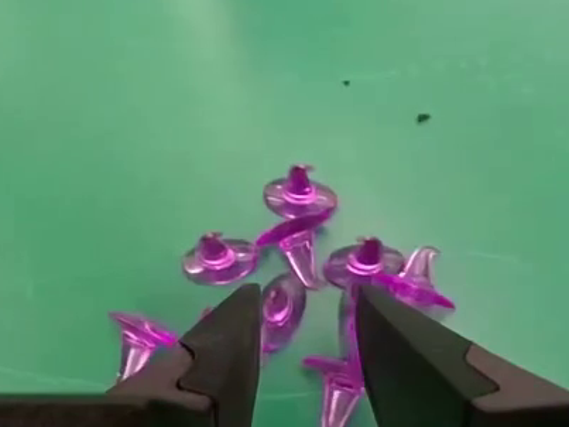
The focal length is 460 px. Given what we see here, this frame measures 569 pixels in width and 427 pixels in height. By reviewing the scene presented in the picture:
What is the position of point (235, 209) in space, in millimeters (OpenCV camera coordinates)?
(-17, -1, 156)

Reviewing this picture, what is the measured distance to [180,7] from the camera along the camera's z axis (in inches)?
8.02

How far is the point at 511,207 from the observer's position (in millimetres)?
152

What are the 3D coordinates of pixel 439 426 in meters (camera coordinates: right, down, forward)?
(0.023, 0.032, 0.068)

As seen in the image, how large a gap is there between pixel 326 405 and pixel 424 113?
10.6cm

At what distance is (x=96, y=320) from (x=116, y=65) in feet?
0.354

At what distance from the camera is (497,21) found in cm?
18.7

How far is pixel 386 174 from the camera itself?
0.159 m

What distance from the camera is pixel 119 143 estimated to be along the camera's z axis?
0.172 m

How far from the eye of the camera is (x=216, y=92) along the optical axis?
18.0 centimetres

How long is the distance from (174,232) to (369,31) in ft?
0.370

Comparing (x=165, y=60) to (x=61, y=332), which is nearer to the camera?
(x=61, y=332)

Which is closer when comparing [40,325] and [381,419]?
[381,419]

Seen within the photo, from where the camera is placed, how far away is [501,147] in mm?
162

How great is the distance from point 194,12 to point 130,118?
2.36 inches

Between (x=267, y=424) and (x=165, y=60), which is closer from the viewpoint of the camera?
(x=267, y=424)

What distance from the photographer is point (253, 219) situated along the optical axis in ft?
0.506

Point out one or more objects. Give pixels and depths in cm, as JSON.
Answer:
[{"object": "purple trinkets", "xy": [298, 273], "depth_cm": 14.3}]
